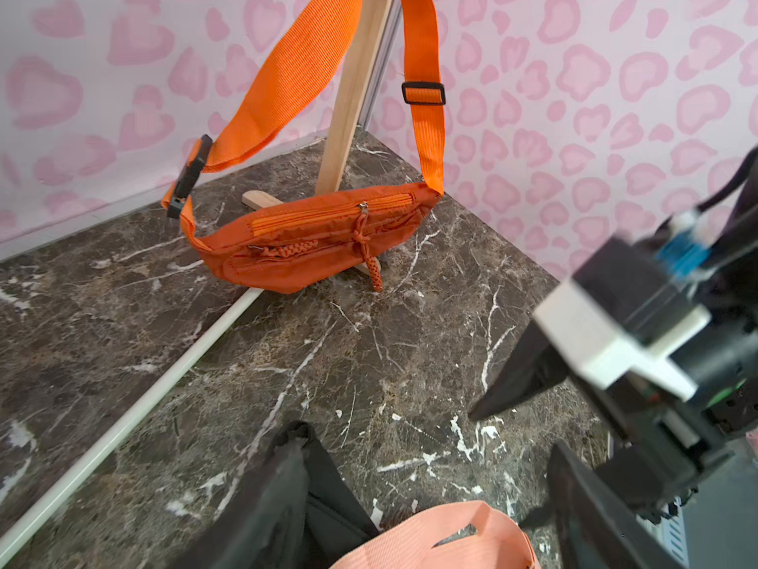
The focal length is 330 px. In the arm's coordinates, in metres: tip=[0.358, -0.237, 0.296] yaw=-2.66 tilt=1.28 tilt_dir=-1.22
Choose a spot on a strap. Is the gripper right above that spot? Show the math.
Strap: at (500, 547)
Going straight down, the gripper lands at: (287, 567)
Offset right in the image: about 0.217 m
Offset up in the image: about 0.023 m
Image right, in the arm's axes = (cos(yaw), sin(yaw)) = (cos(-2.66), sin(-2.66)) = (-0.886, -0.463)
Image up, in the arm's axes = (-sin(yaw), cos(yaw)) = (0.463, -0.886)
Move = offset right * image right + offset up * image up = 0.217 * (-0.886, -0.463) + 0.023 * (0.463, -0.886) = (-0.182, -0.121) m
Goal = tip + move = (0.358, -0.237) + (-0.182, -0.121) = (0.176, -0.358) m
Distance to move = sqrt((-0.182)^2 + (-0.121)^2) = 0.219 m
Lined up (within 0.02 m)? 0.219 >= 0.02, so no
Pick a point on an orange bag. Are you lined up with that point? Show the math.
Orange bag: at (291, 244)
Going straight down, the gripper lands at: (287, 567)
Offset right in the image: about -0.082 m
Offset up in the image: about 0.280 m
Image right, in the arm's axes = (cos(yaw), sin(yaw)) = (cos(-2.66), sin(-2.66)) = (-0.886, -0.463)
Image up, in the arm's axes = (-sin(yaw), cos(yaw)) = (0.463, -0.886)
Move = offset right * image right + offset up * image up = -0.082 * (-0.886, -0.463) + 0.280 * (0.463, -0.886) = (0.202, -0.210) m
Goal = tip + move = (0.358, -0.237) + (0.202, -0.210) = (0.560, -0.447) m
Distance to move = sqrt(0.202^2 + (-0.210)^2) = 0.291 m
Lined up (within 0.02 m)? 0.291 >= 0.02, so no
